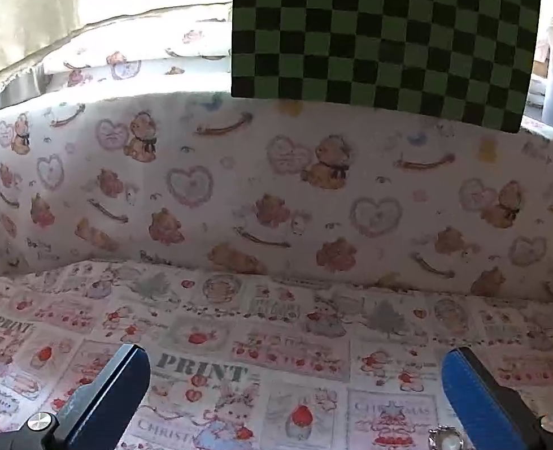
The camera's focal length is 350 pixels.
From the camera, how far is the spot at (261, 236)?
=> Its depth is about 253 mm.
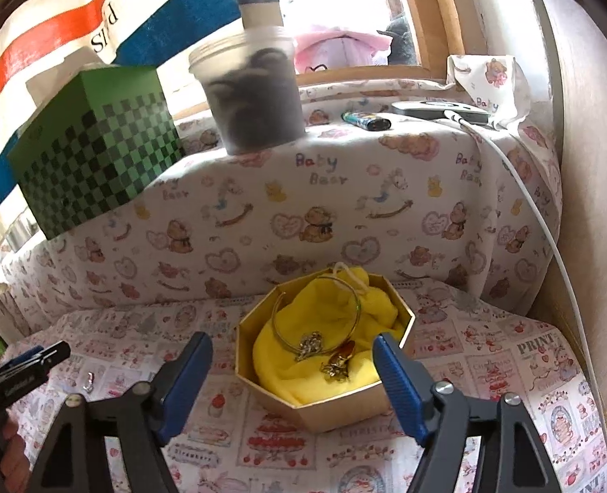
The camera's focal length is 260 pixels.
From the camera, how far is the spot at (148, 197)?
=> Its depth is about 206 mm.
